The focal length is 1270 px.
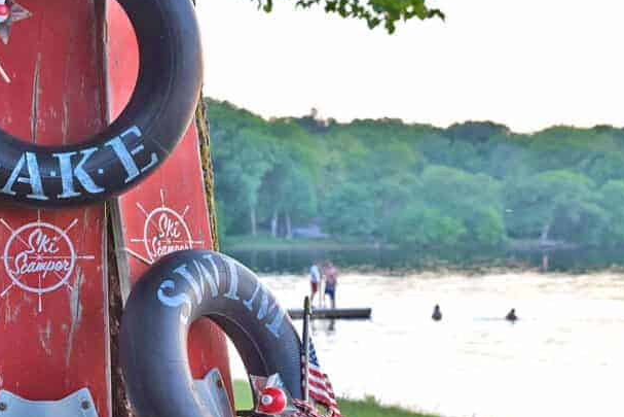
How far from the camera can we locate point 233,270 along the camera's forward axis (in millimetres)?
3080

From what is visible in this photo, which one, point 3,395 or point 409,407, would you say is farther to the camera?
point 409,407

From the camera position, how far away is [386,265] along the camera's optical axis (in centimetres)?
6989

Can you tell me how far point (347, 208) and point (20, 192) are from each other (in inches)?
3036

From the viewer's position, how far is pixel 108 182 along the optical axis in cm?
291

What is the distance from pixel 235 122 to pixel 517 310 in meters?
31.9

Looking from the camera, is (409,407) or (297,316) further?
(297,316)

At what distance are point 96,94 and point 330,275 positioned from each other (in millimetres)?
31933

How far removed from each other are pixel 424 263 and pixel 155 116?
69.5 metres

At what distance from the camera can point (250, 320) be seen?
10.4 ft

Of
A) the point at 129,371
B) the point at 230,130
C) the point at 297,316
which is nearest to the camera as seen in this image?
the point at 129,371

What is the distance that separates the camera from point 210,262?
9.90ft

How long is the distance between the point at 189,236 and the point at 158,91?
1.57 feet

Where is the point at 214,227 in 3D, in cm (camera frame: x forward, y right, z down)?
(344, -27, 5)

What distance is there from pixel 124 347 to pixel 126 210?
15.0 inches

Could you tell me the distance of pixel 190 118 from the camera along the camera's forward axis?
9.85 feet

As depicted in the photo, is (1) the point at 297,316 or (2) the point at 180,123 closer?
(2) the point at 180,123

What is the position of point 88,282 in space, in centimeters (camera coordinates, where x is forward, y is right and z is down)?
(300, -53, 18)

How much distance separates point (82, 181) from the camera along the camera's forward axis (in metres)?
2.88

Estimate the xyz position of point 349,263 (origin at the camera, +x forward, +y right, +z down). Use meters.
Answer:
(71.17, 2.07, 3.06)

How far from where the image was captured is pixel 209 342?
129 inches

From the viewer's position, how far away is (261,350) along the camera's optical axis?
3.21m

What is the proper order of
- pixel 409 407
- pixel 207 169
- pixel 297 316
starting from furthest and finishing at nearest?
pixel 297 316
pixel 409 407
pixel 207 169
